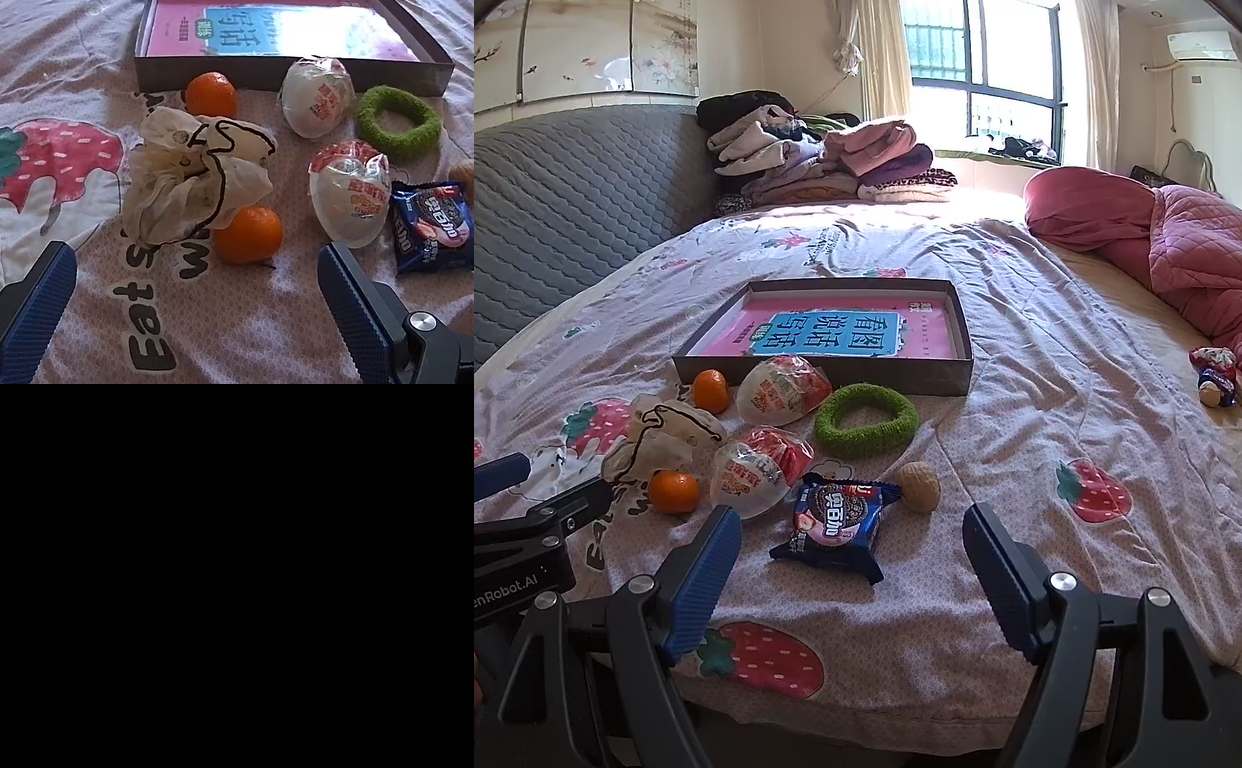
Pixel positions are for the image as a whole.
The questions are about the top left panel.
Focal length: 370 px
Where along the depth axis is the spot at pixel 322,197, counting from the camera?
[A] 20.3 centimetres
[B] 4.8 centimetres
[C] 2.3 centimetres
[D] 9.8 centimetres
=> [A]
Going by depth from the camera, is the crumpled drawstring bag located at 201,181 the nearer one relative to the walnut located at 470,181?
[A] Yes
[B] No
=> [A]
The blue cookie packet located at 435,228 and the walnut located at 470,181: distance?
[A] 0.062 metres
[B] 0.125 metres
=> [A]
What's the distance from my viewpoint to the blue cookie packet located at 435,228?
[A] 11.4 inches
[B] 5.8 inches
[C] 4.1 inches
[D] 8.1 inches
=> [D]
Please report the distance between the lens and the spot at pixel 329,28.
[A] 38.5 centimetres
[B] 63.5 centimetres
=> [A]
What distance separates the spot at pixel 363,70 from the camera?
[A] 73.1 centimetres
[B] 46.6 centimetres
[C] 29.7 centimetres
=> [C]
